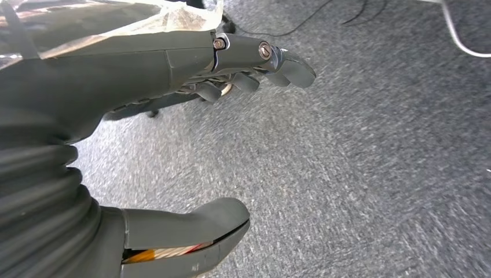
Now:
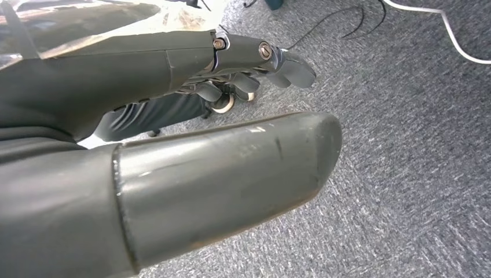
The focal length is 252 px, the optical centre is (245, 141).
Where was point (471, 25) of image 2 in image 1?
[472, 17]
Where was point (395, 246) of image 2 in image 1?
[378, 231]
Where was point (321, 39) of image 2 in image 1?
[321, 24]
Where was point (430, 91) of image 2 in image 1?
[425, 83]
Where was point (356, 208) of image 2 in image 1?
[344, 194]
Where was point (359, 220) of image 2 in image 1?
[347, 205]
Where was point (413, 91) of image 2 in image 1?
[408, 82]
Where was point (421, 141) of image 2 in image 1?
[412, 132]
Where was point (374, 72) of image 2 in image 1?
[372, 60]
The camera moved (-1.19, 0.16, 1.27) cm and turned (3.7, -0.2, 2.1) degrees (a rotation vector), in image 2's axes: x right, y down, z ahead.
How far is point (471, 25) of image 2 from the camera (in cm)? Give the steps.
In image 1: (472, 17)
Lens distortion: small
Without the rotation = (472, 17) rotated by (-3.7, 0.2, -2.1) degrees = (462, 28)
Disparity in x = 462 − 471 = -9 px, too small to triangulate
Estimated depth ≈ 63.2 cm
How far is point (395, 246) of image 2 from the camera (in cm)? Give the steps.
In image 1: (378, 231)
Lens distortion: small
Without the rotation = (378, 231) rotated by (-3.7, 0.2, -2.1) degrees = (386, 245)
Disparity in x = 386 − 395 = -9 px, too small to triangulate
Estimated depth ≈ 51.8 cm
